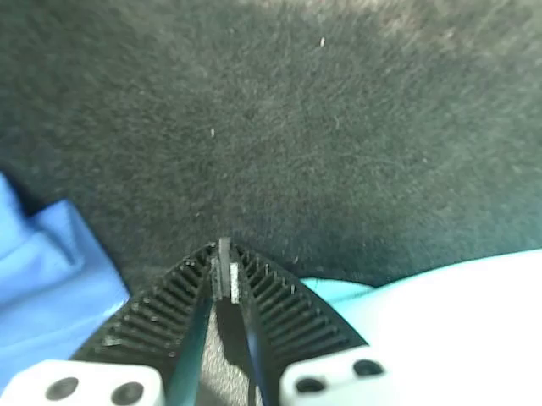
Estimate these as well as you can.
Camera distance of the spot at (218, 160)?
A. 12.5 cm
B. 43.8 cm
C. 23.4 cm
A
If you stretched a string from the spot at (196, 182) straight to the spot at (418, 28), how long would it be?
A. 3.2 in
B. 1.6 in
A
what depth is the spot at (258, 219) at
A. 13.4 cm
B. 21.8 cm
A
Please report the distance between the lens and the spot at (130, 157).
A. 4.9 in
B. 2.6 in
A
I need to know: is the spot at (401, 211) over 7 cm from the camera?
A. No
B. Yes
B
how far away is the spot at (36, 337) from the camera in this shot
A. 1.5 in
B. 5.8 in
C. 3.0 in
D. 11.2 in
B
